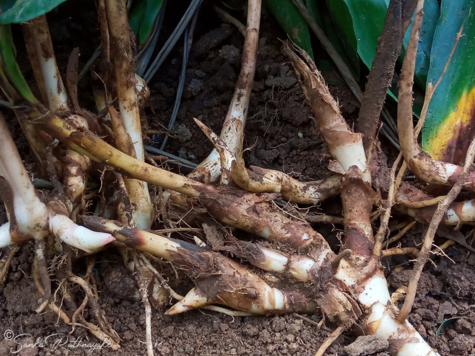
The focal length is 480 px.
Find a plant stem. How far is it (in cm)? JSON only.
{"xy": [46, 64], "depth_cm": 33.9}
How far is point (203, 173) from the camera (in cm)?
38.3
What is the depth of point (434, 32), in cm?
38.7
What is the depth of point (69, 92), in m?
0.350
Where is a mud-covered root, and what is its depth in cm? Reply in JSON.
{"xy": [211, 273], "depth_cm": 33.1}
